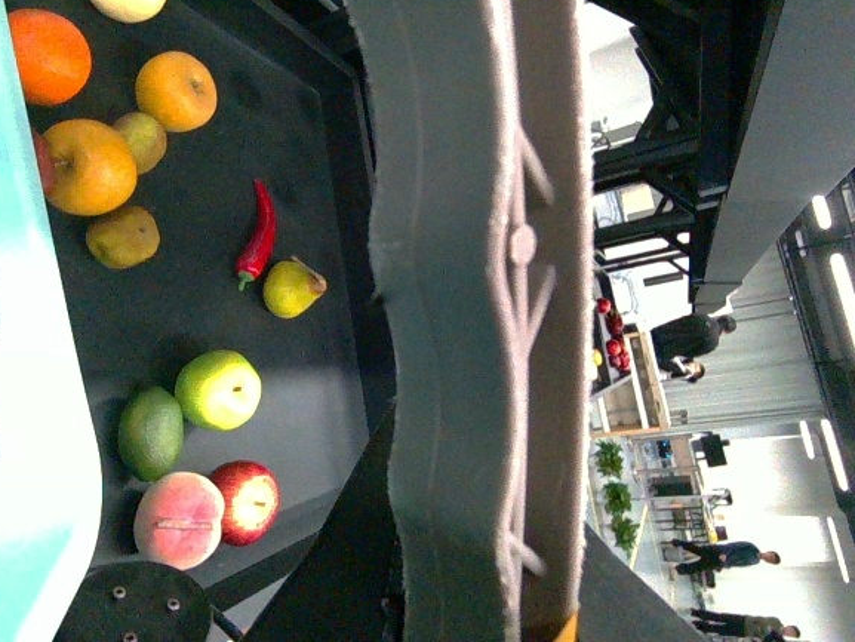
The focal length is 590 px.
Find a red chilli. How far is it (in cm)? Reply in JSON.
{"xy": [264, 239], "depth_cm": 75.0}
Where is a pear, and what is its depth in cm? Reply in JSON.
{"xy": [292, 289], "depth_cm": 74.2}
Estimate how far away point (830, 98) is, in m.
0.390
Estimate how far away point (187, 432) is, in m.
0.596
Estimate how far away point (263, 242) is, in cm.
74.5
